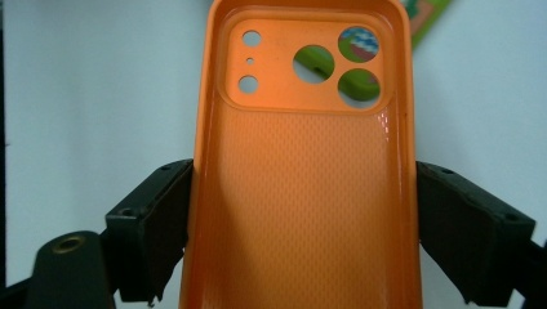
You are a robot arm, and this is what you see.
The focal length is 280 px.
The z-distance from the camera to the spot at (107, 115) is 17.5cm.
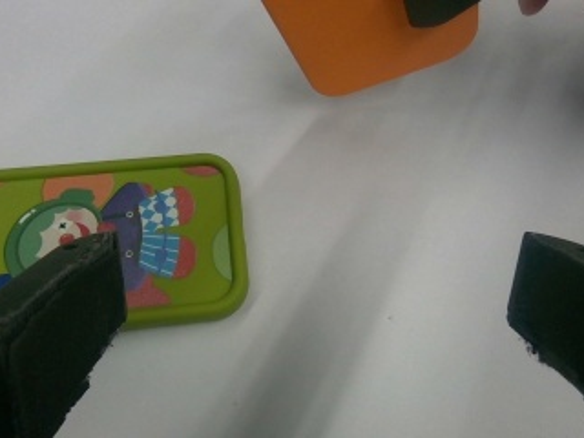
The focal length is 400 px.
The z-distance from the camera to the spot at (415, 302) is 17.3cm.
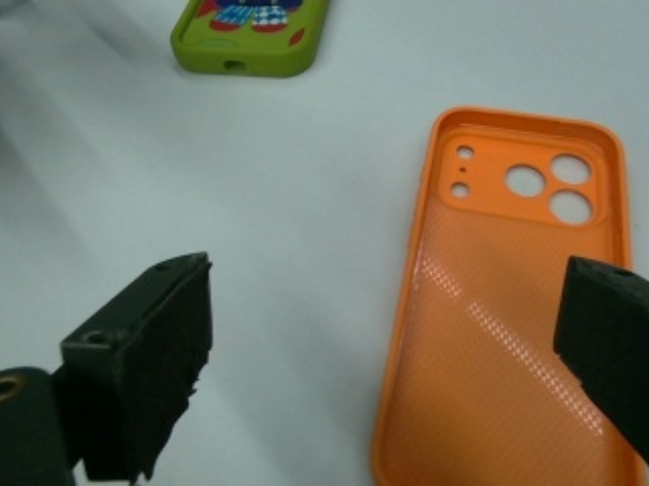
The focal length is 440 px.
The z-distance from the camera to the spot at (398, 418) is 13.9cm.
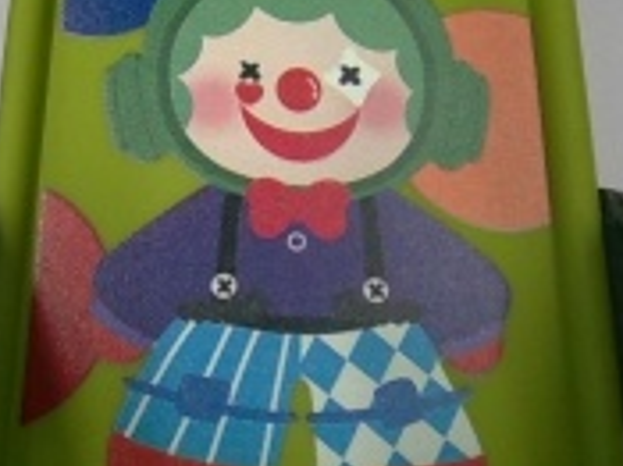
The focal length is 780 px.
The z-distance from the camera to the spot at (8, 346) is 7.7cm.
